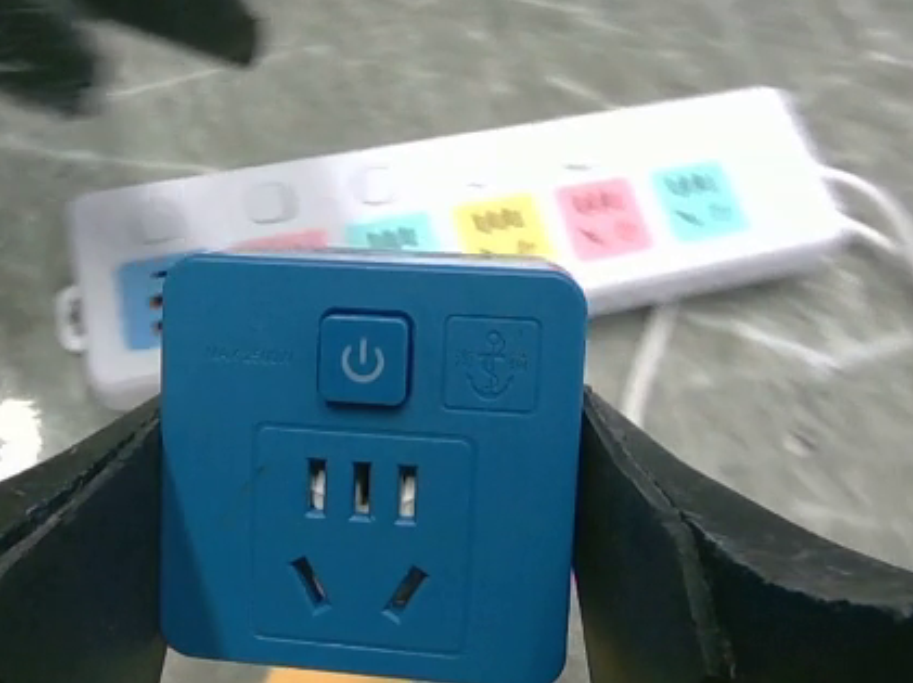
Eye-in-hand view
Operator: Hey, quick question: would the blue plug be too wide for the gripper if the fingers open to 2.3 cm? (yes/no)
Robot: Yes.
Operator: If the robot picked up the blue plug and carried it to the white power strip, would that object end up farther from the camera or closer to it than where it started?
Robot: farther
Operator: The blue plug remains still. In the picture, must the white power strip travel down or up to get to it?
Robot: down
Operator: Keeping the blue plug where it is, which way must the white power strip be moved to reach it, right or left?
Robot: left
